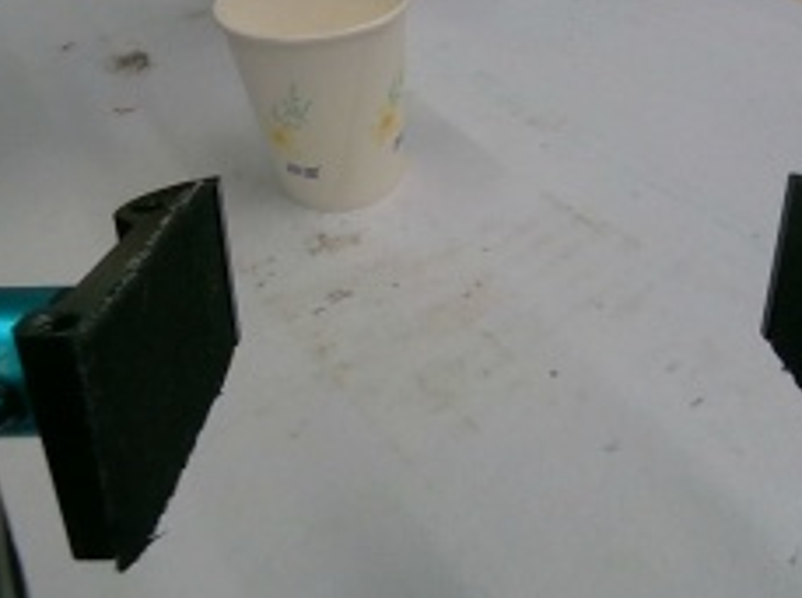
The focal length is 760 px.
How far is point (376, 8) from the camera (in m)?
0.30
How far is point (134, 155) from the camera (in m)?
0.35
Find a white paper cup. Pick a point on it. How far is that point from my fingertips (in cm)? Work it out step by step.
Where the fingertips would meet: pixel (501, 309), depth ~ 11.2 cm
White paper cup: pixel (309, 15), depth ~ 31.1 cm
Forward = object depth - fingertip depth = 31.1 - 11.2 = 19.9 cm
Right of the fingertips ~ -6.2 cm
Down from the fingertips ~ -10.8 cm
Distance = sqrt(forward**2 + right**2 + down**2) = sqrt(19.9**2 + (-6.2)**2 + (-10.8)**2) = 23.5 cm
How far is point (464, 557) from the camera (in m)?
0.20
